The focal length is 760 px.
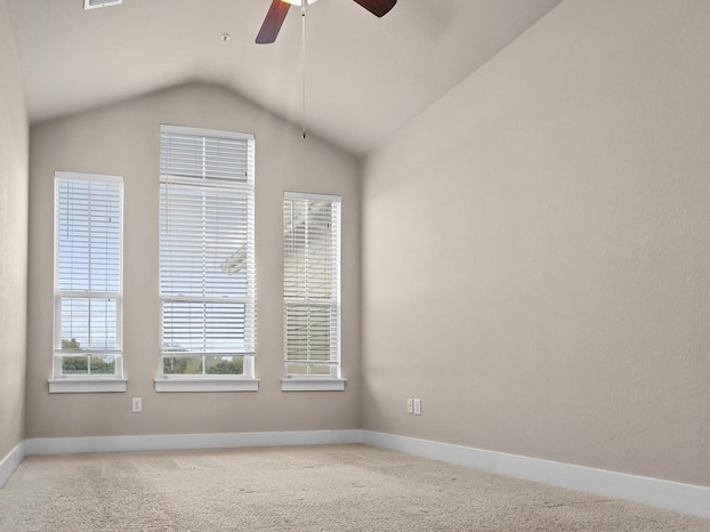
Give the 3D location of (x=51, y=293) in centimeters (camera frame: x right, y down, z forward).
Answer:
(-230, 21, 575)

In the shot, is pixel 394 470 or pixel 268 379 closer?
pixel 394 470

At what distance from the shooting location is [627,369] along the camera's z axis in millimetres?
3593

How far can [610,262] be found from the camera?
3742 millimetres

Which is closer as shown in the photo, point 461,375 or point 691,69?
point 691,69

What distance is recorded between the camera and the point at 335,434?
6419 millimetres

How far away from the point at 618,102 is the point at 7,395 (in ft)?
12.4

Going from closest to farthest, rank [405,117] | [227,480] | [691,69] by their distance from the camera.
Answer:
1. [691,69]
2. [227,480]
3. [405,117]

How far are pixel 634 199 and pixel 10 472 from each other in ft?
12.5

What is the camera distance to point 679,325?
10.9 feet

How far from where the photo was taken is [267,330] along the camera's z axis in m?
6.36

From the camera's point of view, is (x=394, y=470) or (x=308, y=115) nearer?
(x=394, y=470)

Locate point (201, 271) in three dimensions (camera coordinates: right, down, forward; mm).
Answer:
(-1265, 42, 6256)

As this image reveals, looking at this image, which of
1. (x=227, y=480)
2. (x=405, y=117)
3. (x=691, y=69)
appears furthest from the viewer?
(x=405, y=117)

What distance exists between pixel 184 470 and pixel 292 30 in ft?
9.65

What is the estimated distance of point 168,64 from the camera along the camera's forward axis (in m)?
5.67

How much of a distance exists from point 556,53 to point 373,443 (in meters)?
3.47

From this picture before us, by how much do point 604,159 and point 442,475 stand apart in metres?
2.01

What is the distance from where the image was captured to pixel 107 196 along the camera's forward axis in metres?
6.03

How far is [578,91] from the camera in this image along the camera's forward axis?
4043 millimetres

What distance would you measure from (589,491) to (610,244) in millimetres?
1227

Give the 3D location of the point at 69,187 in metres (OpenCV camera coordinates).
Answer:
(-2.23, -0.61, 5.92)

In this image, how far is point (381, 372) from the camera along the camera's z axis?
6186 millimetres
